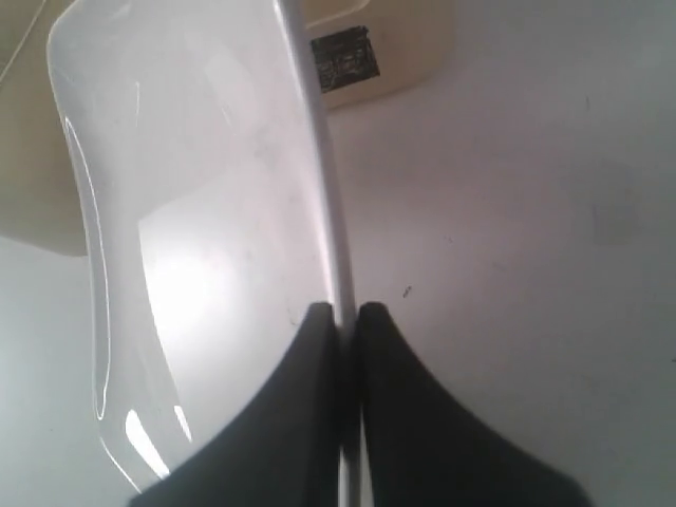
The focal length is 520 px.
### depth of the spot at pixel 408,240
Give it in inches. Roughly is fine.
14 inches

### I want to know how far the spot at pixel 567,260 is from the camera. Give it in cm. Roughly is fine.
31 centimetres

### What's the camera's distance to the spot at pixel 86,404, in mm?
387 millimetres

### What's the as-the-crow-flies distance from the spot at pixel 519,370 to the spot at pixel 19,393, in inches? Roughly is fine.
14 inches

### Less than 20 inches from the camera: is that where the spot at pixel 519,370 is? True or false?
true

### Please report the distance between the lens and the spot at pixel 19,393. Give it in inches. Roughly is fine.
16 inches

